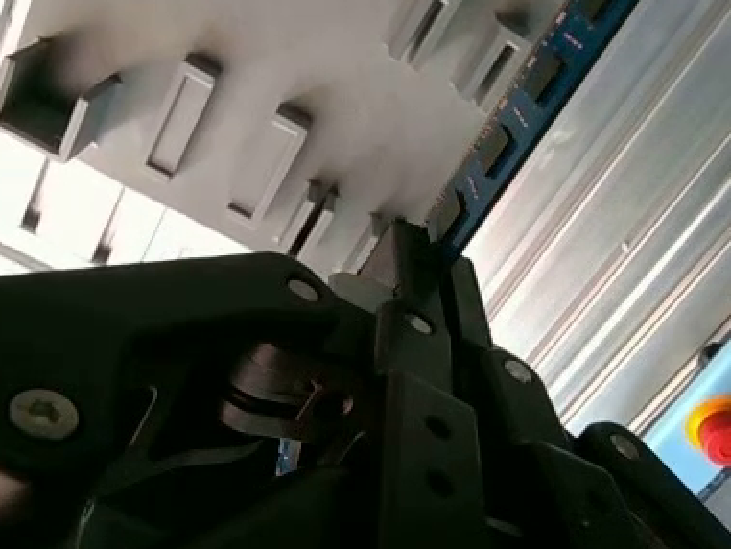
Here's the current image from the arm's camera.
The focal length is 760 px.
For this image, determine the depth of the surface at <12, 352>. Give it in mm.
80 mm
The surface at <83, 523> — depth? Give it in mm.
76 mm
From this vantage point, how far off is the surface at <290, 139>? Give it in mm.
361 mm
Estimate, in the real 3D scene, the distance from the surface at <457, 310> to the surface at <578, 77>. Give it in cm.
4.9 cm
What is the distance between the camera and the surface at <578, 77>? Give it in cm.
14.6 cm
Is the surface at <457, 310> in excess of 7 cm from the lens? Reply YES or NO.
YES
